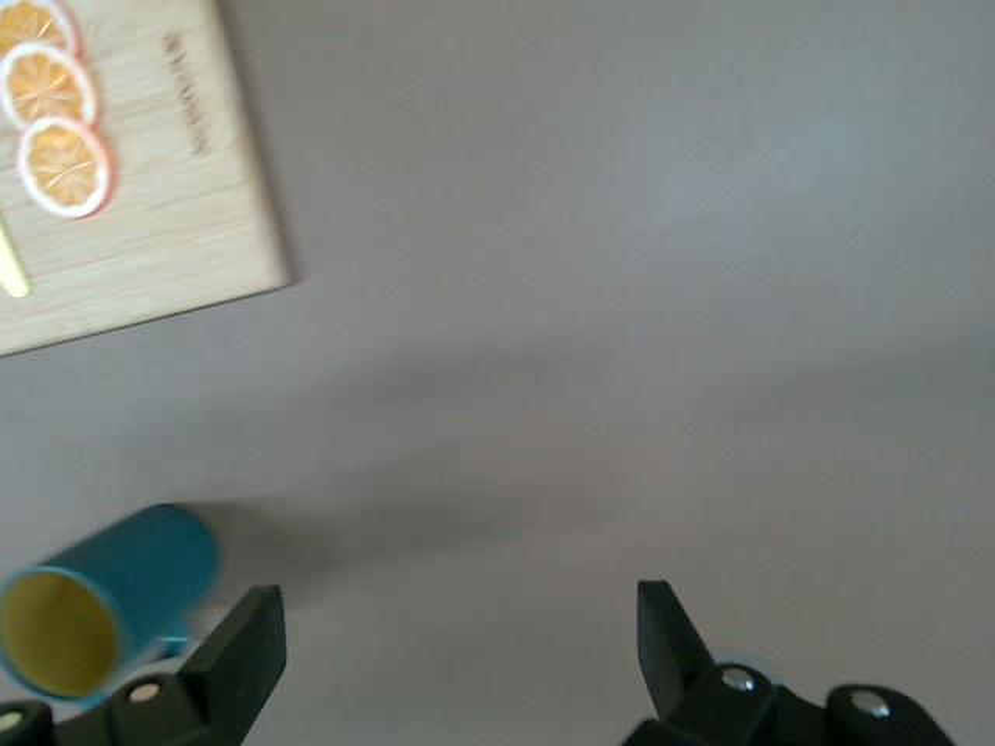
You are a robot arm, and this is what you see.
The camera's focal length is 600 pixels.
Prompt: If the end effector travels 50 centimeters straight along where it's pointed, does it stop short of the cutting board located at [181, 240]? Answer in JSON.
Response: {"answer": false}

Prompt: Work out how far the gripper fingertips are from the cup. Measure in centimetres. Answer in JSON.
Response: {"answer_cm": 34.0}

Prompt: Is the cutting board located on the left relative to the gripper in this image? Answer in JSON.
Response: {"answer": true}

